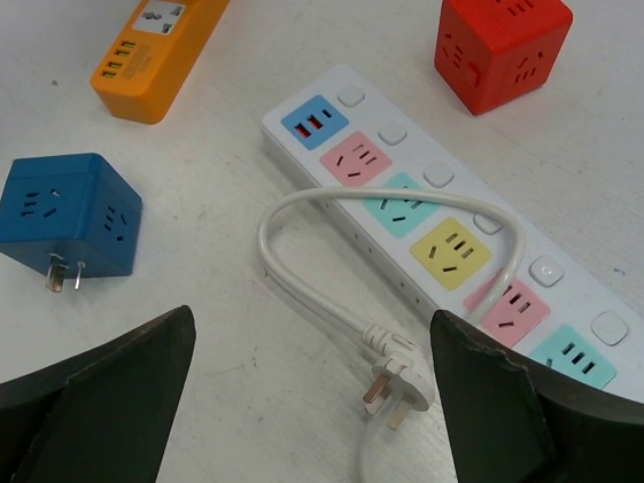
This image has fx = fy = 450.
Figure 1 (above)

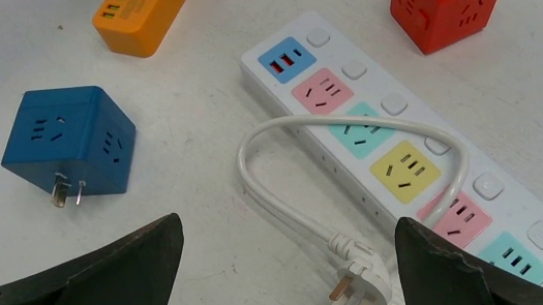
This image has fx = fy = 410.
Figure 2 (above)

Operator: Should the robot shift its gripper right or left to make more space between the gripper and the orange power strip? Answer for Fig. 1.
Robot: right
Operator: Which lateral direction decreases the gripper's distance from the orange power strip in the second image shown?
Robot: left
